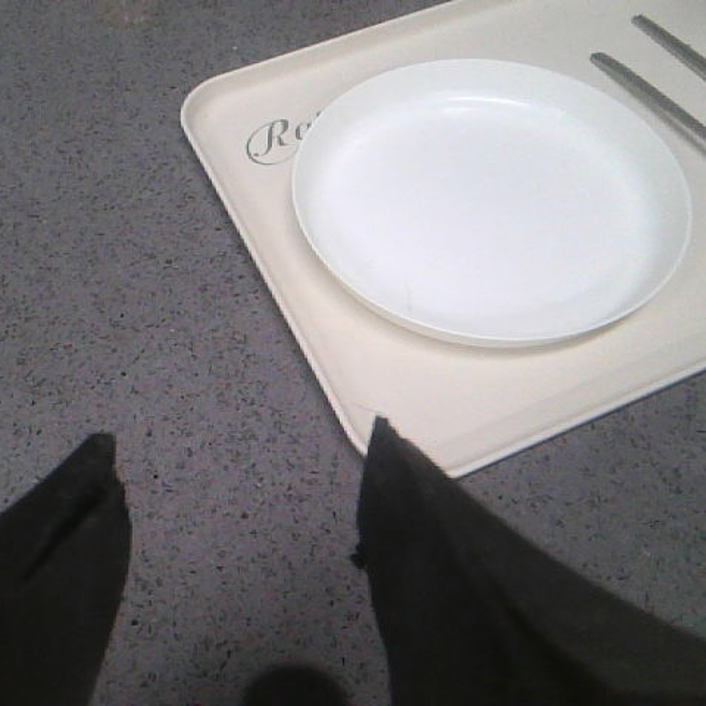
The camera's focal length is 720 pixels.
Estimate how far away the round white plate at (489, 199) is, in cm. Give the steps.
True size ≈ 18.2 cm
Edge pixels: (294, 202), (690, 202)
Size in pixels = 690 - 294 = 396 px
Depth = focal length * true size / size in pixels = 720 * 18.2 / 396 = 33.1 cm
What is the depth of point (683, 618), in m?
0.252
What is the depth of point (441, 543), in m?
0.088
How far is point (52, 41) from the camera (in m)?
0.469
